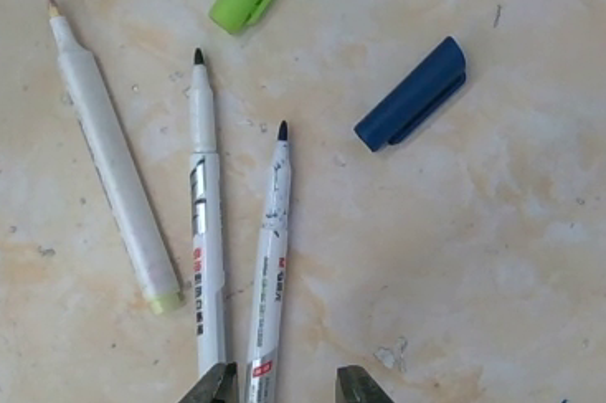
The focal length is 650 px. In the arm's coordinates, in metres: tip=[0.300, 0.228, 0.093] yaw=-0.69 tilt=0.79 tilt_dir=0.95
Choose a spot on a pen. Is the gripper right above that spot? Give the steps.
Pen: at (260, 400)
Where the gripper would land: (306, 325)
Offset right in the picture ≈ -0.016 m
Offset up in the picture ≈ -0.026 m
Picture right, in the arm's axes = (cos(yaw), sin(yaw)) = (cos(-0.69), sin(-0.69)) = (0.771, -0.637)
Picture up, in the arm's axes = (-sin(yaw), cos(yaw)) = (0.637, 0.771)
Move = offset right * picture right + offset up * picture up = -0.016 * (0.771, -0.637) + (-0.026) * (0.637, 0.771) = (-0.029, -0.010) m
Target = tip + move = (0.300, 0.228) + (-0.029, -0.010) = (0.271, 0.218) m
Distance to move = sqrt((-0.029)^2 + (-0.010)^2) = 0.031 m
Lined up (within 0.02 m)? 0.031 >= 0.02, so no
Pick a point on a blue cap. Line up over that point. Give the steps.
Blue cap: at (440, 75)
Where the gripper would land: (306, 325)
Offset right in the picture ≈ 0.042 m
Offset up in the picture ≈ 0.083 m
Picture right, in the arm's axes = (cos(yaw), sin(yaw)) = (cos(-0.69), sin(-0.69)) = (0.771, -0.637)
Picture up, in the arm's axes = (-sin(yaw), cos(yaw)) = (0.637, 0.771)
Move = offset right * picture right + offset up * picture up = 0.042 * (0.771, -0.637) + 0.083 * (0.637, 0.771) = (0.085, 0.037) m
Target = tip + move = (0.300, 0.228) + (0.085, 0.037) = (0.385, 0.265) m
Distance to move = sqrt(0.085^2 + 0.037^2) = 0.093 m
Already lined up (within 0.02 m)? 0.093 >= 0.02, so no
